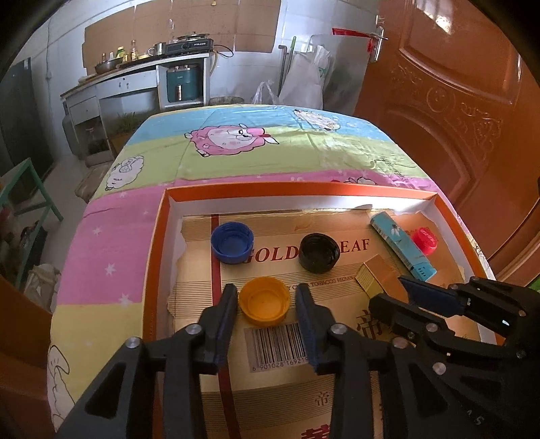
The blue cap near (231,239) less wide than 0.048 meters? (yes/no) yes
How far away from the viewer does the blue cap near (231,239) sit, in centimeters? Looking through the camera, the blue cap near (231,239) is about 14.9 centimeters away.
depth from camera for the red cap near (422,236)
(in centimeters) From the lens, the red cap near (422,236) is about 16.9 centimeters away.
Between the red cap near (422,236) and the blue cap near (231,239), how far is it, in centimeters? The actual distance between the blue cap near (231,239) and the red cap near (422,236) is close to 18.5 centimeters.
